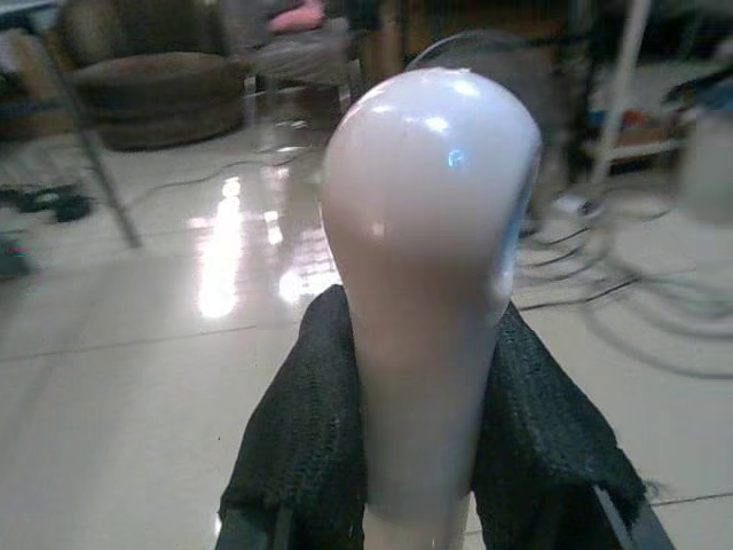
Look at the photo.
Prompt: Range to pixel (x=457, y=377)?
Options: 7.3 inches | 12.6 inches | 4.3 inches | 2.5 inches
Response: 2.5 inches

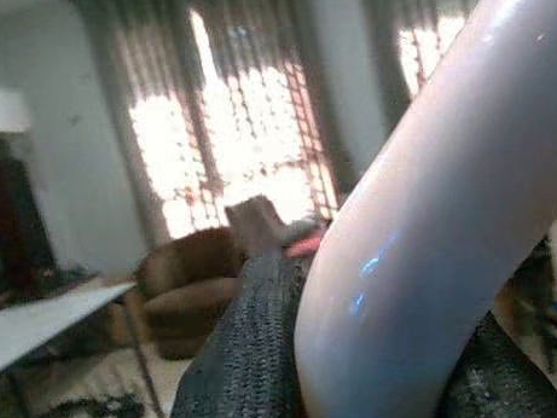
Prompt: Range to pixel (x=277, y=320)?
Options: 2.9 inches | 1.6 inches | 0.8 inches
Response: 2.9 inches

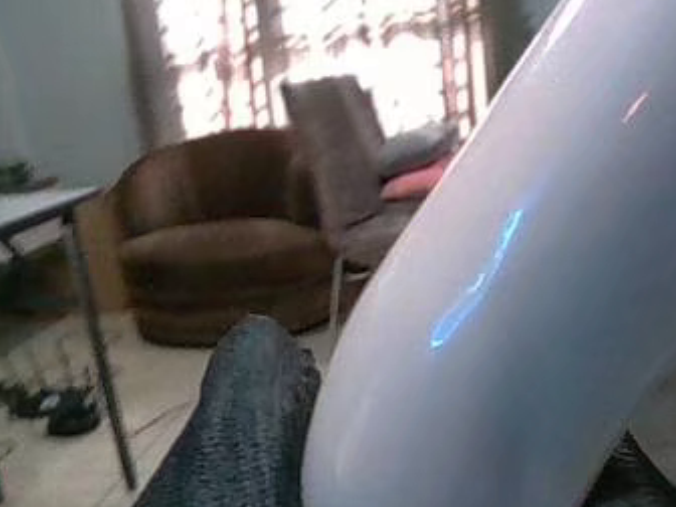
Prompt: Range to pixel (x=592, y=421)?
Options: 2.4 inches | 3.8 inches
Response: 2.4 inches

